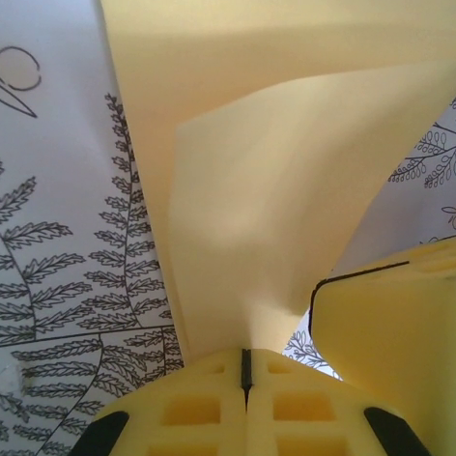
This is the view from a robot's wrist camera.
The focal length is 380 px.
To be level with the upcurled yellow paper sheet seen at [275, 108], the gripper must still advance 2 cm.
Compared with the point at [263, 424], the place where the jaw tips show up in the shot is higher.
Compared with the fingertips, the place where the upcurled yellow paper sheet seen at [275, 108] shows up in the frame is higher.
